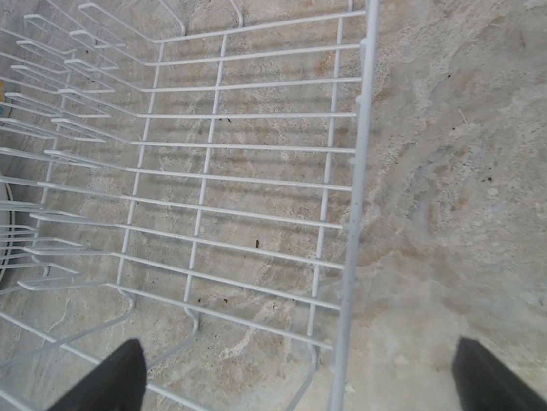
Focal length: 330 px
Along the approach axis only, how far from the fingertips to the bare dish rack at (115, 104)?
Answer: 32 centimetres
